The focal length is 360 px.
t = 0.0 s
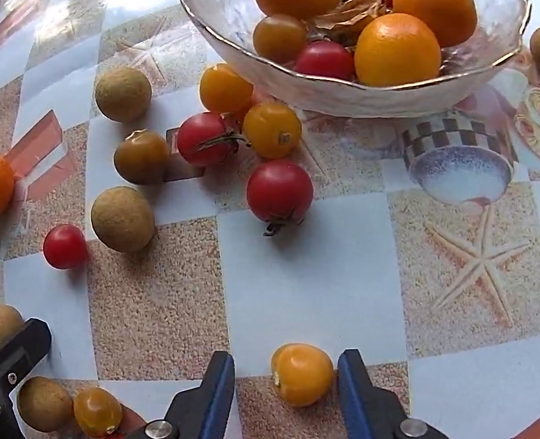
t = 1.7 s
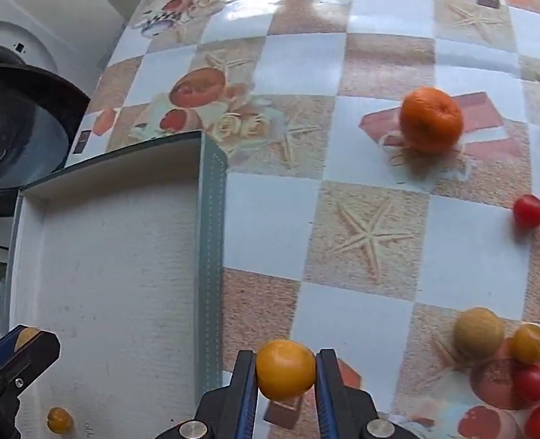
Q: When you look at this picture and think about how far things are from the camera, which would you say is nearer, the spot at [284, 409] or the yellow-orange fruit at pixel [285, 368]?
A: the yellow-orange fruit at pixel [285, 368]
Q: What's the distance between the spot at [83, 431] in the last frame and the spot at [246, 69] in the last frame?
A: 31.4 cm
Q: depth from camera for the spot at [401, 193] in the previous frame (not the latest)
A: 12.8 cm
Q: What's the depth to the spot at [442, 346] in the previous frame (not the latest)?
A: 11.4 cm
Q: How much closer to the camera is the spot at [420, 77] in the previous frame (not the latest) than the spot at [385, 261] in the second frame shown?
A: 8.4 cm
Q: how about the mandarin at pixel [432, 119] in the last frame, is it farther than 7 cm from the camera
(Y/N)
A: Y
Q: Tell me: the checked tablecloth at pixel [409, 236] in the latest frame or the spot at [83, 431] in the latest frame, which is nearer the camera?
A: the checked tablecloth at pixel [409, 236] in the latest frame
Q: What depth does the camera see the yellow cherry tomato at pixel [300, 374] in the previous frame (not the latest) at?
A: 10.3 cm
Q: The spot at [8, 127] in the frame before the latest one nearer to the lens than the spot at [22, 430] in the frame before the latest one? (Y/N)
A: N
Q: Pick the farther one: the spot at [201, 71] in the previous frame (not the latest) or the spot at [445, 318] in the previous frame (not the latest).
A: the spot at [201, 71] in the previous frame (not the latest)
